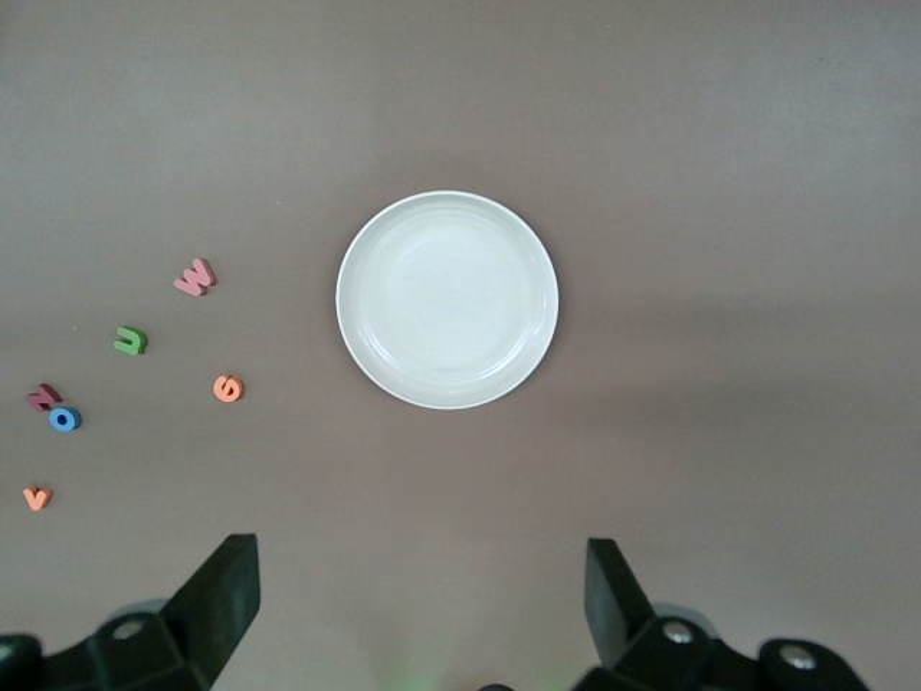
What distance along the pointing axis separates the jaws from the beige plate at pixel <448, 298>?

36.3cm

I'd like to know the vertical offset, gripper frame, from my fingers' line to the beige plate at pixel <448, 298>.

6.4cm up

